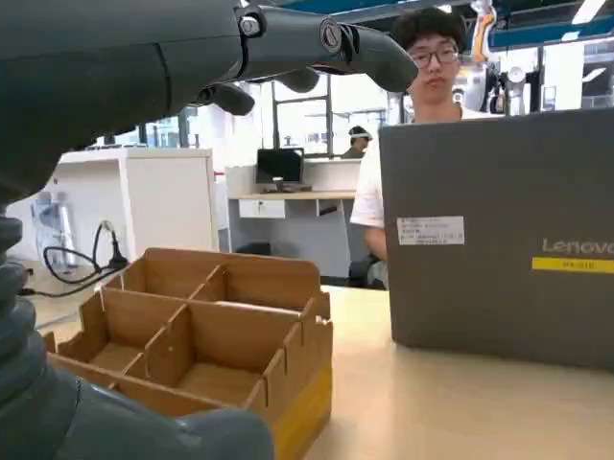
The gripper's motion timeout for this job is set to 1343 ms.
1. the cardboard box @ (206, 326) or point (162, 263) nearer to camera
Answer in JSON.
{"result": "cardboard box @ (206, 326)"}
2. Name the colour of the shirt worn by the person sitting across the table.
The person's shirt is white.
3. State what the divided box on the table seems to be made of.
Cardboard or thin wood
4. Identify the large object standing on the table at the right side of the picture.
It is an open Lenovo laptop seen from behind its lid.
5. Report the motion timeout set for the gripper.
The gripper's motion timeout is 1343 ms.
